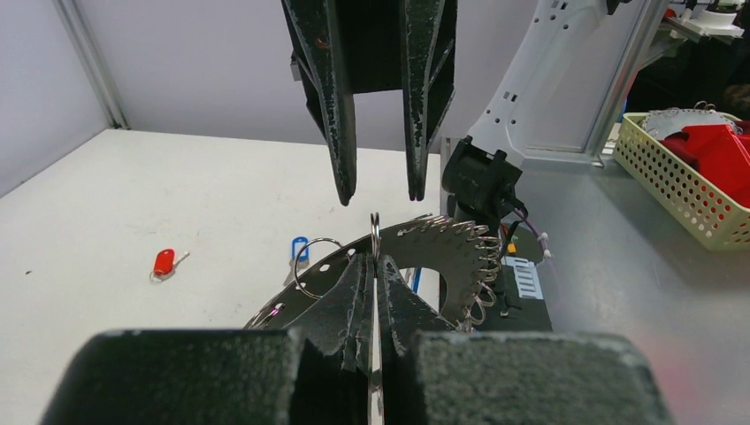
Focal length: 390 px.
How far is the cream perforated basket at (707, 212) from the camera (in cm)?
58.9
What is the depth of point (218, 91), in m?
0.78
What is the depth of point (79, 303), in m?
0.45
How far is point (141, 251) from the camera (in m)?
0.52
